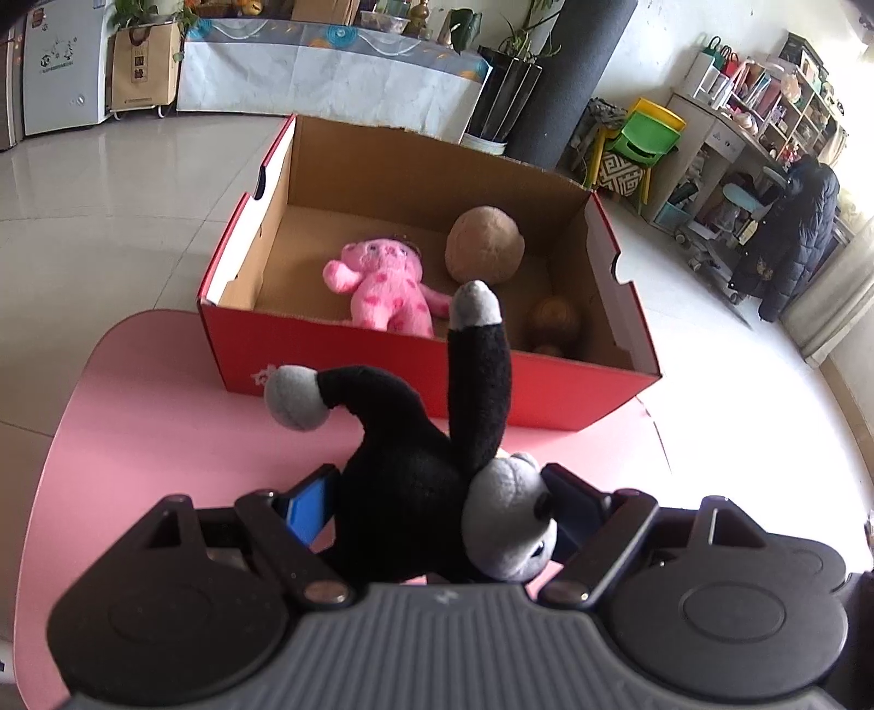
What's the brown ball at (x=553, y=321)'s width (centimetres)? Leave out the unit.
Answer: 5.0
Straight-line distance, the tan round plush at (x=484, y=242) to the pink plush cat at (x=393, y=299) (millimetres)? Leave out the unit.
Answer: 109
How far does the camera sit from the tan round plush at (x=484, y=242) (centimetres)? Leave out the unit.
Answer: 36.8
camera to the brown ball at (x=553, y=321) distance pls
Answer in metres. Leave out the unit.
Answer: 0.362
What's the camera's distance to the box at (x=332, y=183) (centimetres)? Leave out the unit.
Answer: 37.7
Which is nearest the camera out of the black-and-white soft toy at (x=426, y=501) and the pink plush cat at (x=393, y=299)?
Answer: black-and-white soft toy
